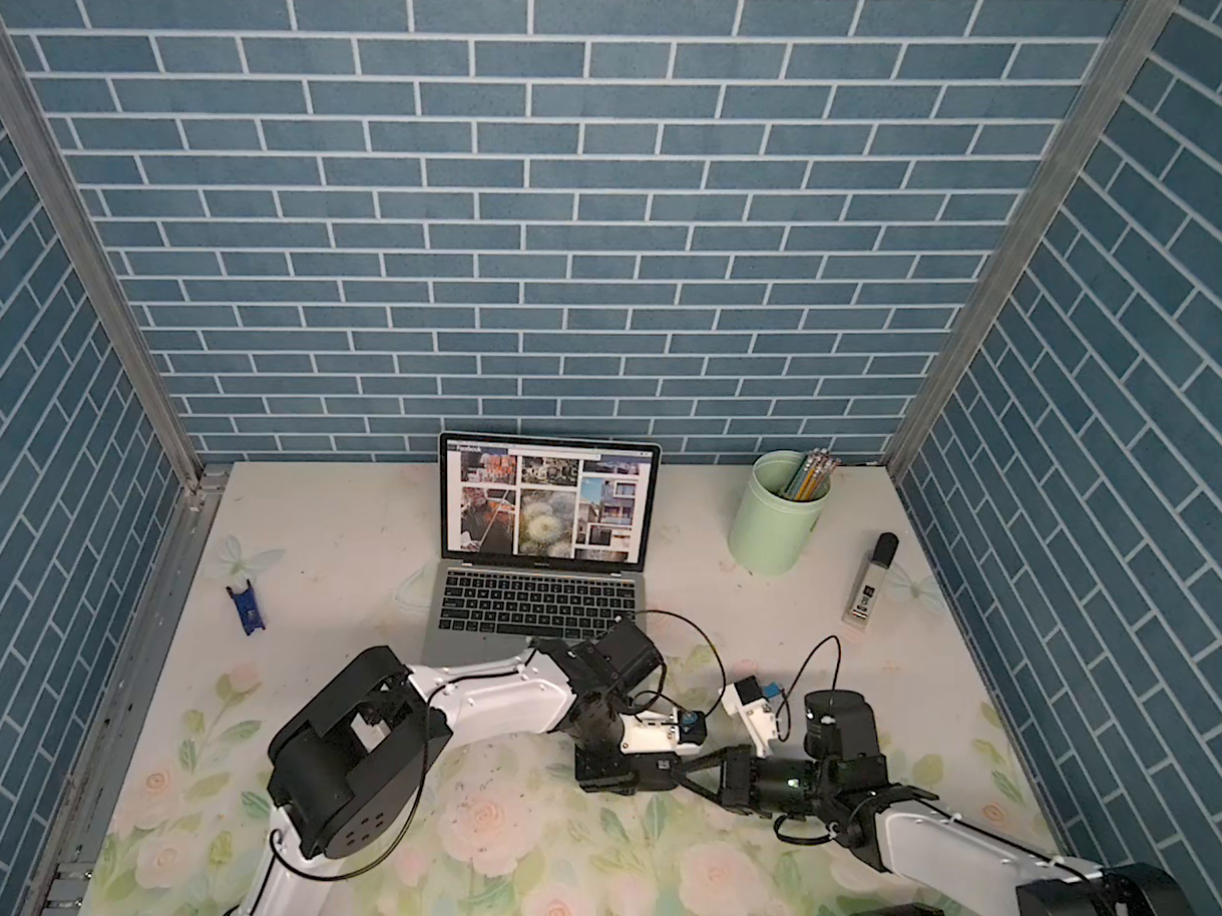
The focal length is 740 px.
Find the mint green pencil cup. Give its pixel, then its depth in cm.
(771, 533), 105.5 cm
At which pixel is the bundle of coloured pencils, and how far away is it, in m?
(810, 479), 1.005 m
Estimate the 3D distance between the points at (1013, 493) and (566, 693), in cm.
72.7
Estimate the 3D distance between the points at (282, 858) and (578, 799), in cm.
42.0
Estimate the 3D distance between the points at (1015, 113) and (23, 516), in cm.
123.1
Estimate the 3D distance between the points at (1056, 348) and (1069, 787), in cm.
53.6
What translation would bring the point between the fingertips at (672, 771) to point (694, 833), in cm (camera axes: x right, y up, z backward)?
2.8, -7.6, -1.0
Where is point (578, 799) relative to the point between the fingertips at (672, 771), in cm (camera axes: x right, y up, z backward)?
-10.5, -4.4, -3.3
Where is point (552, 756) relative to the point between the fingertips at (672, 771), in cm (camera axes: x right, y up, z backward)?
-13.4, -0.4, -7.1
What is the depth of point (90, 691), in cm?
98.4
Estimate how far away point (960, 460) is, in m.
1.097
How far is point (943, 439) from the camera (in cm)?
114.4
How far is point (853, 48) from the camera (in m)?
0.795
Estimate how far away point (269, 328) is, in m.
1.057
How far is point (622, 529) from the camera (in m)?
1.055
